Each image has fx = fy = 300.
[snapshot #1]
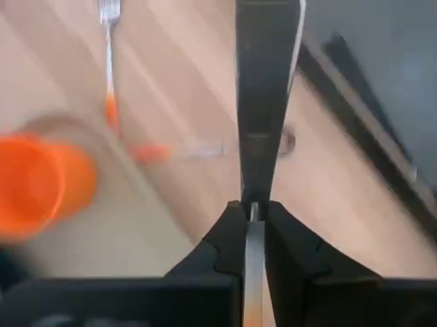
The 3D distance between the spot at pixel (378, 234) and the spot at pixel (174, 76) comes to 12 inches.
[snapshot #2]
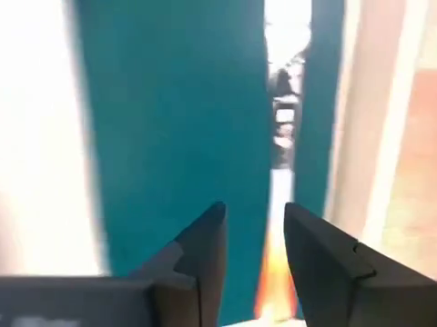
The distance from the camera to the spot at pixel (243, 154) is 6 inches.
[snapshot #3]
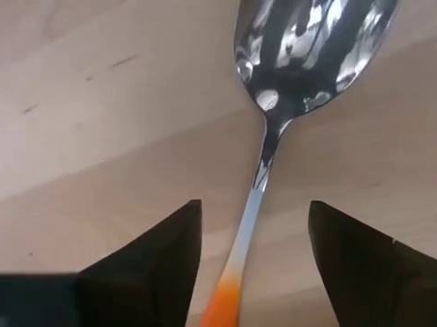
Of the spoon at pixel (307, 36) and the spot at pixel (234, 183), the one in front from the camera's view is the spoon at pixel (307, 36).
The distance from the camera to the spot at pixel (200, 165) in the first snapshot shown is 14 inches.
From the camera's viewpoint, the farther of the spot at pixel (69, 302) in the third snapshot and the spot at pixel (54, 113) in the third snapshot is the spot at pixel (54, 113) in the third snapshot.
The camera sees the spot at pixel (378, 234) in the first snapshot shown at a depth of 14 inches.
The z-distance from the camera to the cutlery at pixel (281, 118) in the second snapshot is 6 inches.
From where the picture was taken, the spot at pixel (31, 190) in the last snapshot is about 5 inches away.
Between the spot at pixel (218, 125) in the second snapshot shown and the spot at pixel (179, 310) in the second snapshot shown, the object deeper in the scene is the spot at pixel (218, 125) in the second snapshot shown.
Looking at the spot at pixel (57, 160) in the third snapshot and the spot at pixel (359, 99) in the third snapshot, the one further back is the spot at pixel (57, 160) in the third snapshot.
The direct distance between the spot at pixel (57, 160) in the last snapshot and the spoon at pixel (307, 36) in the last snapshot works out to 4 inches.
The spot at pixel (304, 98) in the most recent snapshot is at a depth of 4 inches.
